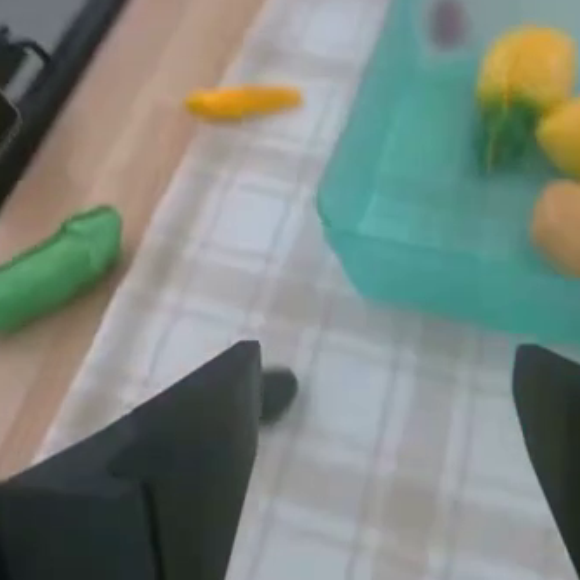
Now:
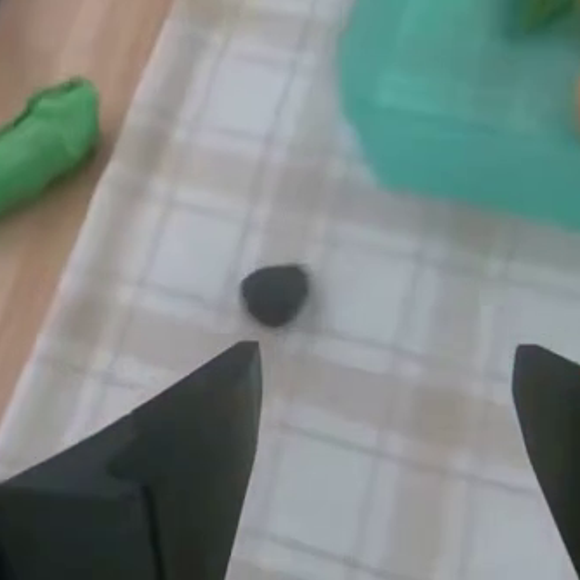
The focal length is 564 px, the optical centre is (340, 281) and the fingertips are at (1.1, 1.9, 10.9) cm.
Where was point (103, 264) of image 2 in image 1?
[114, 365]
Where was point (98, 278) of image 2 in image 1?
[108, 377]
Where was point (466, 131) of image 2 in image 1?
[435, 253]
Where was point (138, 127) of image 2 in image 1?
[153, 247]
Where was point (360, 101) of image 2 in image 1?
[341, 226]
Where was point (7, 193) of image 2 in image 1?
[35, 303]
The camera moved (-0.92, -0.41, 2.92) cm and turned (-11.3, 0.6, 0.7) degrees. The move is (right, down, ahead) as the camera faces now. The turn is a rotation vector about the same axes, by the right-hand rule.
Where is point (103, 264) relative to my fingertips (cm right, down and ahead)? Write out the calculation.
Match in image 1: (114, 365)
Lens distortion: small
Corrected for the turn = (114, 365) rotated by (11.3, -0.6, -0.7) degrees = (110, 256)
Parallax in y = 256 - 264 = -8 px, too small to triangulate
Estimated depth ≈ 22.9 cm
Right of the camera = (x - centre x) · depth / focal length = (103 - 340) · 22.9 / 564 = -9.6 cm
Down from the camera = (y - centre y) · depth / focal length = (264 - 281) · 22.9 / 564 = -0.7 cm
Offset = (right, down, depth) - fingertips = (-9.6, -0.7, 22.9) - (1.1, 1.9, 10.9) = (-10.7, -2.6, 12.0) cm
Between the fingers? no
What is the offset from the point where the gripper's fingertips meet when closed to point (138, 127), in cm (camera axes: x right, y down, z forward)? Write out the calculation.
Match in image 1: (153, 247)
Lens distortion: small
Corrected for the turn = (153, 247) rotated by (11.3, -0.6, -0.7) degrees = (139, 135)
Parallax in y = 135 - 127 = 8 px, too small to triangulate
Estimated depth ≈ 25.0 cm
Right of the camera = (x - centre x) · depth / focal length = (138 - 340) · 25.0 / 564 = -9.0 cm
Down from the camera = (y - centre y) · depth / focal length = (127 - 281) · 25.0 / 564 = -6.8 cm
Offset = (right, down, depth) - fingertips = (-9.0, -6.8, 25.0) - (1.1, 1.9, 10.9) = (-10.1, -8.7, 14.1) cm
Between the fingers? no
